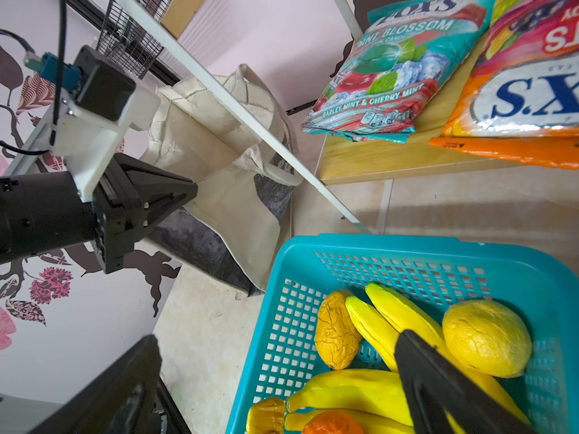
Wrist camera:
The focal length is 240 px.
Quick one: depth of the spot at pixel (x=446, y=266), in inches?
about 8.4 in

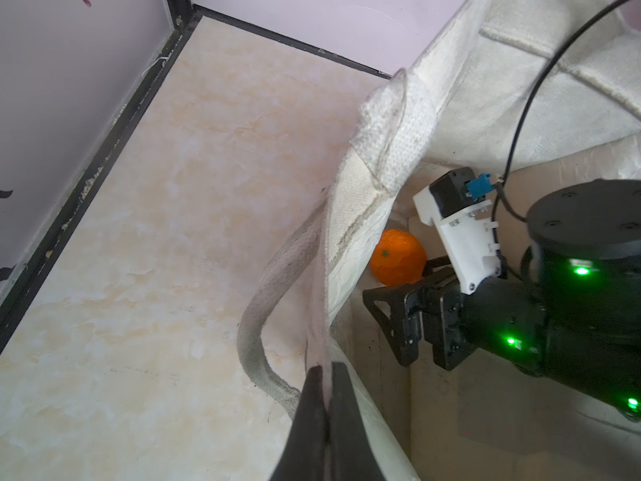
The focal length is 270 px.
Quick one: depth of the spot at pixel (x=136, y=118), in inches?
about 15.1 in

